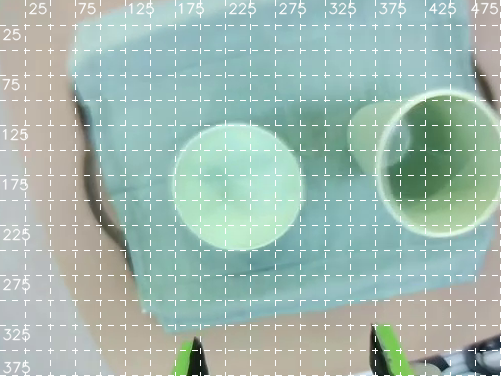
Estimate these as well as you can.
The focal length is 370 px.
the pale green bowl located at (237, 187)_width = 12 centimeters.
